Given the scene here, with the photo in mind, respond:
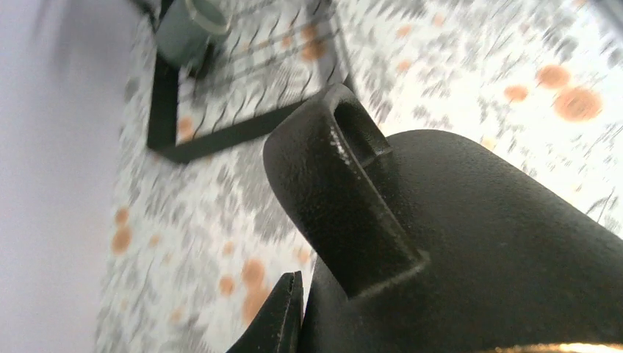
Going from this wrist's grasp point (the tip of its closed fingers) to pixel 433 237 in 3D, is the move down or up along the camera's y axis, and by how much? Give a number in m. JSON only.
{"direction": "up", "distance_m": 0.022}

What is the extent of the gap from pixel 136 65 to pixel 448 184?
71.7 centimetres

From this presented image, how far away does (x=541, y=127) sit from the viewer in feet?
1.07

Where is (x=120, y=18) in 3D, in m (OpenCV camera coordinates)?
(-0.405, -0.331, 0.664)

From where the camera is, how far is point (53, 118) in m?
0.47

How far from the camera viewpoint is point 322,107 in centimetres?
6.1

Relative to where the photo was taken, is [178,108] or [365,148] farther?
[178,108]

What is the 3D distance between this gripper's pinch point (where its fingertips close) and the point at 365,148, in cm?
5.0

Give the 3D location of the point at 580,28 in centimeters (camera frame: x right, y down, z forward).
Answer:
(29.4, -16.1, 34.5)

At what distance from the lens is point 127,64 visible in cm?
64.6

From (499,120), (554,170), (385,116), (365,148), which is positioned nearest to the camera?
(365,148)

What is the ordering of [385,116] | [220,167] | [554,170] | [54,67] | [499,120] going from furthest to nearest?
[54,67]
[220,167]
[385,116]
[499,120]
[554,170]

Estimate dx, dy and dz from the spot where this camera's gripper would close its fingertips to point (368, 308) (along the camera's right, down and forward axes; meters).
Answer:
(0.008, -0.010, -0.037)

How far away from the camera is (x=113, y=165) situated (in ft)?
1.80

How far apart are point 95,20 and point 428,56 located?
613mm

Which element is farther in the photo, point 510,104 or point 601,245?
point 510,104

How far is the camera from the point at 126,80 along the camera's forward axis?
2.067 ft

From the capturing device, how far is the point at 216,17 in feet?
1.55

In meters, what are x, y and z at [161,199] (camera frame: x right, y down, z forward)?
(-0.231, 0.037, 0.483)

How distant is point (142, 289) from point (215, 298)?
12.4 cm

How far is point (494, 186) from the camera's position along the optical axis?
0.07 m

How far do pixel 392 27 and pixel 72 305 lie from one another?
1.895 feet

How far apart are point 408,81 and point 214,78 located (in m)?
0.32

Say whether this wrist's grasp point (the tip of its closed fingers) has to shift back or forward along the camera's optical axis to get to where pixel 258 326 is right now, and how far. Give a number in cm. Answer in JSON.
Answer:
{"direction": "back", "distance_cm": 3.3}

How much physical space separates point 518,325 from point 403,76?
402 millimetres

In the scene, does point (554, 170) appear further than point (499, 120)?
No

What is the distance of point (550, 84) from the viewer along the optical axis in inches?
13.24
